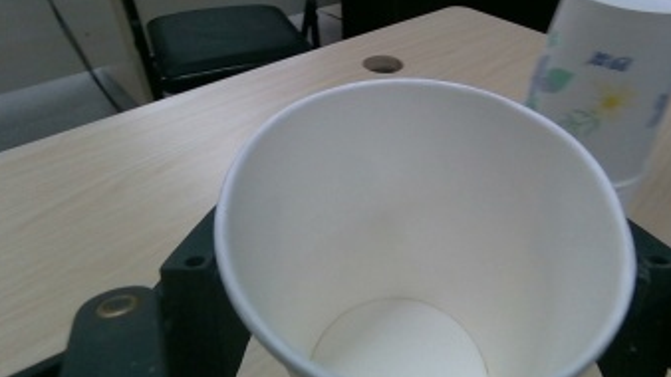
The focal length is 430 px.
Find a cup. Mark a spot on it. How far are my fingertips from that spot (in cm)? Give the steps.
Where the fingertips would meet: pixel (400, 215), depth ≈ 11.4 cm
Cup: pixel (423, 243), depth ≈ 11.1 cm
Ahead = object depth − fingertip depth = 11.1 − 11.4 = -0.3 cm
Right of the fingertips ≈ 0.6 cm
Down from the fingertips ≈ 0.7 cm
Total distance = √(ahead² + right² + down²) = √((-0.3)² + 0.6² + 0.7²) = 1.0 cm
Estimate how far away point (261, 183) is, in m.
0.077
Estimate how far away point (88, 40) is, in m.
1.347
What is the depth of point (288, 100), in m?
0.451
